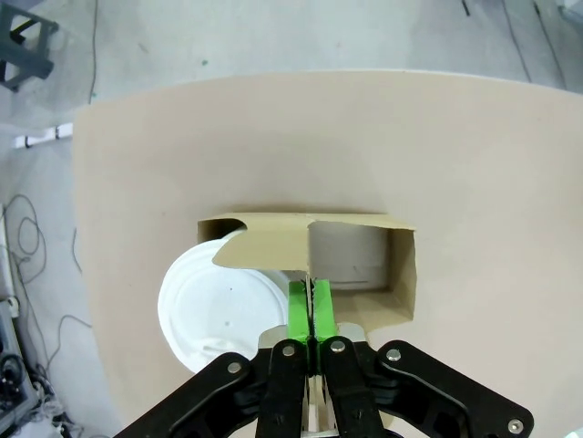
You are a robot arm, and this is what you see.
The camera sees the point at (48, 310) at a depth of 129.6 cm.
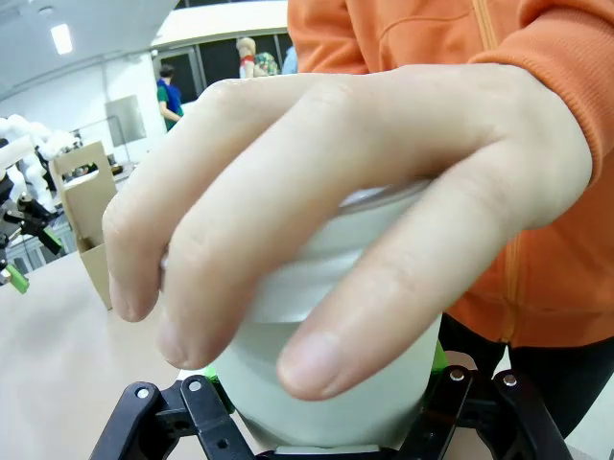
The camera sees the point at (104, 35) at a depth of 369.5 cm.
